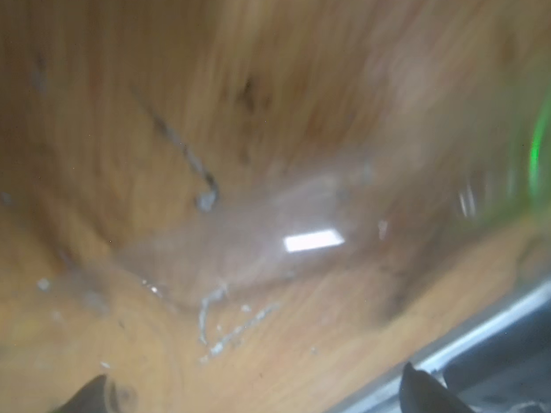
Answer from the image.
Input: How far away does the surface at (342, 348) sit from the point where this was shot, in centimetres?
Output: 11cm.
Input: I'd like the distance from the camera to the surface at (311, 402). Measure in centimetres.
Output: 15cm.
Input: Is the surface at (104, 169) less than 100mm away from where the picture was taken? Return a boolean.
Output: True
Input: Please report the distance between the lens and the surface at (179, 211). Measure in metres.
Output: 0.07m.
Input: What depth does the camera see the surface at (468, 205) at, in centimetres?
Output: 7cm.
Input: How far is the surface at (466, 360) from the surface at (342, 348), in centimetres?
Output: 4cm.
